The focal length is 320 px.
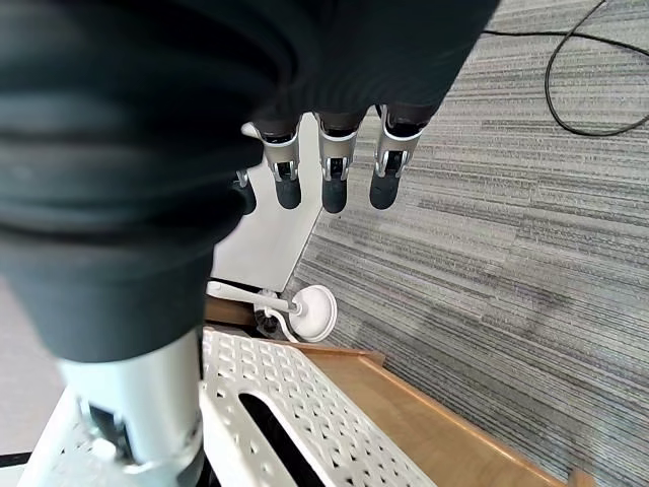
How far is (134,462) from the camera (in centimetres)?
7.6

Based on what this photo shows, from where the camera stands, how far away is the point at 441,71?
0.078 m

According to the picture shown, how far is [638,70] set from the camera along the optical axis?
544mm

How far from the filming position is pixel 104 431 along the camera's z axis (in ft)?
0.240

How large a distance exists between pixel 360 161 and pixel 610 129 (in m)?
0.472

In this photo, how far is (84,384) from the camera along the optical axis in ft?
0.216

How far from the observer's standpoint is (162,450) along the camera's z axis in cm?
8.1

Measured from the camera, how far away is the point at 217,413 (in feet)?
0.422

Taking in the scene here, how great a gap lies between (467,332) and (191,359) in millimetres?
615

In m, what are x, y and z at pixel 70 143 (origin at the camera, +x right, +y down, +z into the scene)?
(-0.033, -0.016, 0.045)

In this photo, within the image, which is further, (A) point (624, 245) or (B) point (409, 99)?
(A) point (624, 245)

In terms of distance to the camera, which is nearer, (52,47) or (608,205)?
(52,47)

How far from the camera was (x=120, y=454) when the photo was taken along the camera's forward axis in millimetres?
75

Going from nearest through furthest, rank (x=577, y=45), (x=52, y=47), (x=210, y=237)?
1. (x=52, y=47)
2. (x=210, y=237)
3. (x=577, y=45)

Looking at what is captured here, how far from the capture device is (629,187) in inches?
20.24

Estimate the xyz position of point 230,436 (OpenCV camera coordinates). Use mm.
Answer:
(-29, 66, 119)

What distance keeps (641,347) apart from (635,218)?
199 millimetres

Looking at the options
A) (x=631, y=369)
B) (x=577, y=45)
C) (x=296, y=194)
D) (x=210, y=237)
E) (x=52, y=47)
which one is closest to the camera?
(x=52, y=47)

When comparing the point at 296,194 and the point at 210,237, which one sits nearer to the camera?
the point at 210,237

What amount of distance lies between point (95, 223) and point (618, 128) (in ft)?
2.554

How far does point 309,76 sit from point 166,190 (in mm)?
41

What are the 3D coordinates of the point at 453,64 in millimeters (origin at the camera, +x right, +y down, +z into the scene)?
(35, -46, 77)

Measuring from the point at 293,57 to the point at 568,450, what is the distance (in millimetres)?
646
